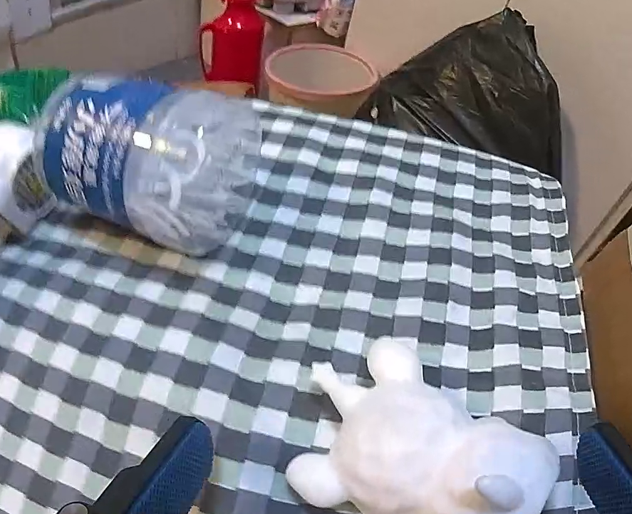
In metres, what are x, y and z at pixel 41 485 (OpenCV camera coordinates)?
(-0.095, 0.070, 0.110)

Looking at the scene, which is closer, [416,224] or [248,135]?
[248,135]

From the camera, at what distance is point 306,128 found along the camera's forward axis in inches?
9.10

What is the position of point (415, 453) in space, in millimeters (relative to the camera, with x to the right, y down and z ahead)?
(23, 48, 98)

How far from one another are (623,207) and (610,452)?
2.209ft

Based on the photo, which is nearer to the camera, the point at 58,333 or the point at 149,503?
the point at 149,503

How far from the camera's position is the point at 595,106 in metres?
0.552

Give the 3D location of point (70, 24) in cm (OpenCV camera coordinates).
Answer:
(-71.3, -64.8, 96.7)

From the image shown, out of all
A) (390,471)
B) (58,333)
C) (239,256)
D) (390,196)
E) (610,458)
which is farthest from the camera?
(390,196)

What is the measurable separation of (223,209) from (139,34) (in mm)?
1277

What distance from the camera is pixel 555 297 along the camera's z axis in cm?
16.7

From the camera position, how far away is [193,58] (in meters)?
1.292

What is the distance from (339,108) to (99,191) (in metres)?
0.730

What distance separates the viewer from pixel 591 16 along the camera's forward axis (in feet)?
1.601

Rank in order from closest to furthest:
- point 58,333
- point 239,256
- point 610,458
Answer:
point 610,458 < point 58,333 < point 239,256

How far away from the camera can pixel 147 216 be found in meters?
0.152

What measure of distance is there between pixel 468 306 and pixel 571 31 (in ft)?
1.983

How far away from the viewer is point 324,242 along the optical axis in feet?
0.612

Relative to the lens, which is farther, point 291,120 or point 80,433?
point 291,120

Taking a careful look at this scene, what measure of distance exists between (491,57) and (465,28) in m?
0.077

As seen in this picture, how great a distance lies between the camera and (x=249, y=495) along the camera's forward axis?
11.9cm

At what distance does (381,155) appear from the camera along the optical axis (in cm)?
22.4

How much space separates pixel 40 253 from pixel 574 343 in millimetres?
230
